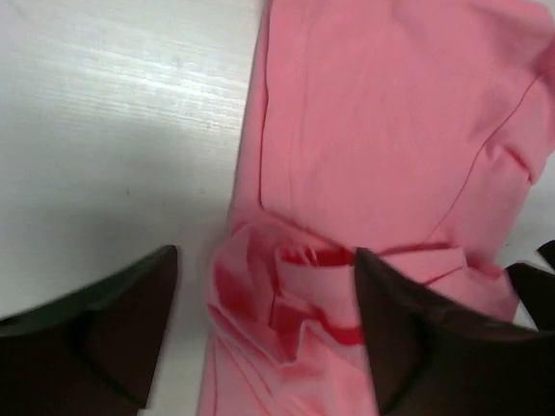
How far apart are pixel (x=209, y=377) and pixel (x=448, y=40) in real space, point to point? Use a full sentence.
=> distance from pixel (x=209, y=377) to pixel (x=448, y=40) is roughly 25.4 cm
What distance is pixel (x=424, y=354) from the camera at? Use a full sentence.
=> Pixel (x=424, y=354) is at a depth of 7.5 cm.
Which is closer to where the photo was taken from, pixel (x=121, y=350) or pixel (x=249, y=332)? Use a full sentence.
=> Pixel (x=121, y=350) and pixel (x=249, y=332) differ in depth, and the closer of them is pixel (x=121, y=350).
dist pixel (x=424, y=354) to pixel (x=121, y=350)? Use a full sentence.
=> Measured point to point, pixel (x=424, y=354) and pixel (x=121, y=350) are 7.5 cm apart.
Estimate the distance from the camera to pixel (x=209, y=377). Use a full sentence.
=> Pixel (x=209, y=377) is at a depth of 22.7 cm.
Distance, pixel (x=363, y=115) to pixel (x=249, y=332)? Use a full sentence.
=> As the crow flies, pixel (x=363, y=115) to pixel (x=249, y=332) is 14.1 cm.
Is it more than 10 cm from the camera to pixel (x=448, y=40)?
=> Yes
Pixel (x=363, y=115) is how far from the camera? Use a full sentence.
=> The camera's distance to pixel (x=363, y=115) comes out to 22.6 cm.
